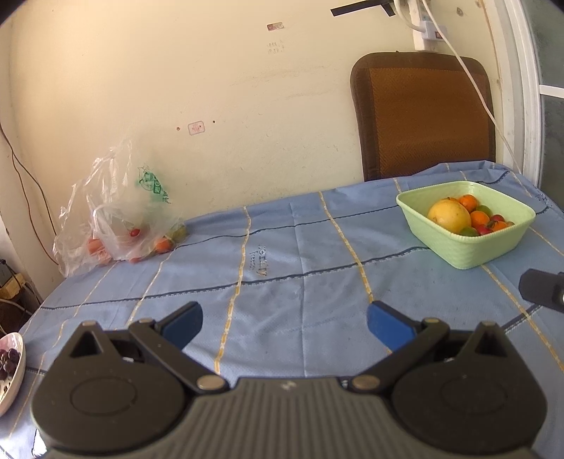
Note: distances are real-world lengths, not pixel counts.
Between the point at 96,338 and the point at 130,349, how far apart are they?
0.046ft

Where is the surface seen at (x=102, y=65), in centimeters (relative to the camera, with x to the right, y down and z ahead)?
(-42.1, -40.3, 37.8)

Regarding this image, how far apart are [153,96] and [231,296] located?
0.446 metres

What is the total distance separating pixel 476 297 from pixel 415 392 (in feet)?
0.813

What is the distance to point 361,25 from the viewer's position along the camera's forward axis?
1.261 feet

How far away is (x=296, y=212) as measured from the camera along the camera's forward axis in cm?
53.4

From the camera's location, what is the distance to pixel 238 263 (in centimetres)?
39.2

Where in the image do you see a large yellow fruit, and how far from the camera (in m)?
[449,215], 0.283 m

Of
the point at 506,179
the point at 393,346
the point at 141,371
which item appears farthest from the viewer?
the point at 506,179

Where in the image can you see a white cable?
(472,81)

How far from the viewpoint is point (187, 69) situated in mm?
418

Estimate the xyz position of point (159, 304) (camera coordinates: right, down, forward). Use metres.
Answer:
(-0.181, 0.087, 0.331)

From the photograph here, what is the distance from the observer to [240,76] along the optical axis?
436 millimetres

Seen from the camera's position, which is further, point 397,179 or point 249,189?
point 249,189

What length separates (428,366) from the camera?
61 mm

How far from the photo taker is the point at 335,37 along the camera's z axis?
0.401 metres

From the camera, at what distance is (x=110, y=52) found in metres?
0.367

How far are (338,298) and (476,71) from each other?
0.617m

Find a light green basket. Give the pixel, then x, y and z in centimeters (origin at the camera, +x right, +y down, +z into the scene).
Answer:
[458,252], at (19.5, 1.1, 25.5)

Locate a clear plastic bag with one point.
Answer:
(112, 212)

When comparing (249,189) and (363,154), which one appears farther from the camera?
(249,189)
